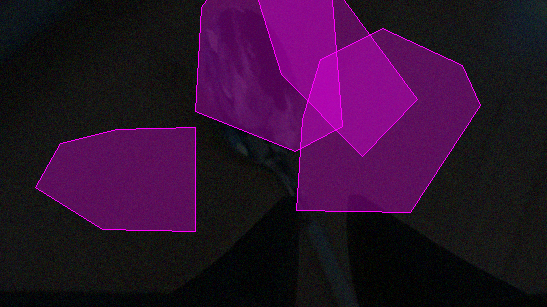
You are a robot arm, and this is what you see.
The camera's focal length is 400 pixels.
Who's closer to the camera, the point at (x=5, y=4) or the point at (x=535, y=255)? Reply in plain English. Looks like the point at (x=5, y=4).
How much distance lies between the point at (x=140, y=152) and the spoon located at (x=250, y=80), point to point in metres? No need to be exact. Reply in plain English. 0.04 meters or so.
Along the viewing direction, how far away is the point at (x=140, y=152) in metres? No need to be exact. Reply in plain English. Its depth is about 0.13 meters.
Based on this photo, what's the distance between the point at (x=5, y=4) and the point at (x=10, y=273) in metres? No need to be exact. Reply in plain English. Best guess: 0.09 meters.
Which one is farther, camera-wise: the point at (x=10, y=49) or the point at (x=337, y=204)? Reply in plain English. It's the point at (x=337, y=204).
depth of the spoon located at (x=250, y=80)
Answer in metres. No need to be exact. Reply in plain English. Depth: 0.13 meters.
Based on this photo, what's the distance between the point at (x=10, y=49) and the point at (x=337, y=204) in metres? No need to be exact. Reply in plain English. Just about 0.11 meters.
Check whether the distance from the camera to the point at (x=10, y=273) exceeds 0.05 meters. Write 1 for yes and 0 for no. 1
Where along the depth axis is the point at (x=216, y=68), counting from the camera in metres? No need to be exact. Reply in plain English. Maybe 0.13 meters.
